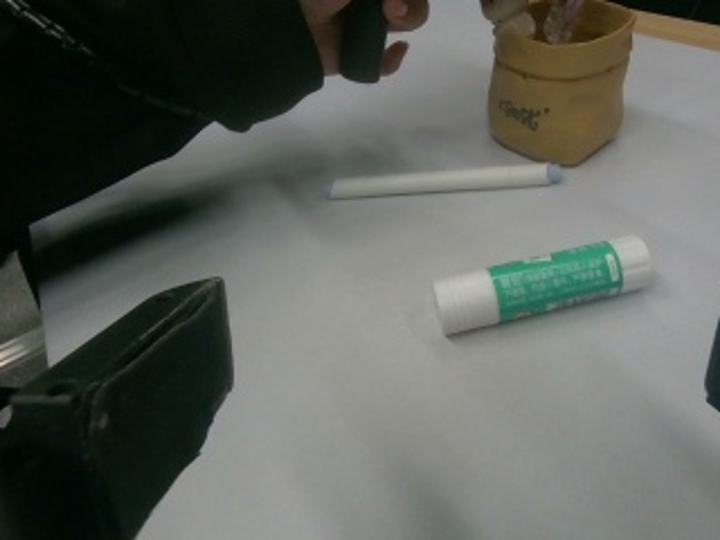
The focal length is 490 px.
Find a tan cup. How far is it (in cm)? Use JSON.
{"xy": [559, 95], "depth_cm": 27.3}
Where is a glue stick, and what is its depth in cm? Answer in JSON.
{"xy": [545, 282], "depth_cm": 21.1}
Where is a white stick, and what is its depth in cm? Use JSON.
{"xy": [444, 178], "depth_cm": 29.8}
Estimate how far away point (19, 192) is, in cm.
24.3
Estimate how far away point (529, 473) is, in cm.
17.6
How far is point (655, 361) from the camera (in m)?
0.20
